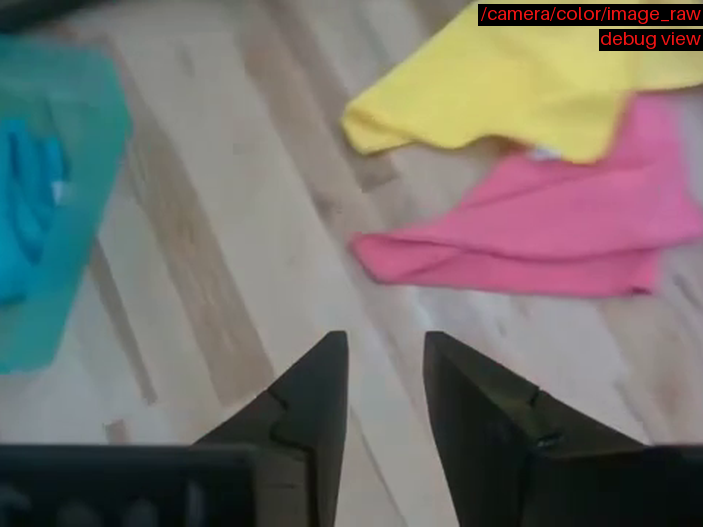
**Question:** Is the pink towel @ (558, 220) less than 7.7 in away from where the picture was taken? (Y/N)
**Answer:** N

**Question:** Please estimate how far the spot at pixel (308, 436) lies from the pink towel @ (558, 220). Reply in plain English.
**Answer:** It's about 15.4 in.

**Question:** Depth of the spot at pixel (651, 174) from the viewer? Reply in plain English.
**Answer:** It's 16.3 in away.

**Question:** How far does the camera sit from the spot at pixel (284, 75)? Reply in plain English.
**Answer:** The spot at pixel (284, 75) sits about 17.6 in away.

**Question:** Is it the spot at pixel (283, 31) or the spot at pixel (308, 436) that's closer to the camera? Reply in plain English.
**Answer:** It's the spot at pixel (308, 436).

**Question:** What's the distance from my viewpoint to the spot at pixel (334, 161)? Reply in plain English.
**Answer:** 16.8 in, roughly.

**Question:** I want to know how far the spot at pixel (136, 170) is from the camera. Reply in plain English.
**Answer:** Roughly 16.3 in from the viewpoint.

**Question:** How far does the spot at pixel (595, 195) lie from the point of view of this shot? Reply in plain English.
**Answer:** 16.1 in.

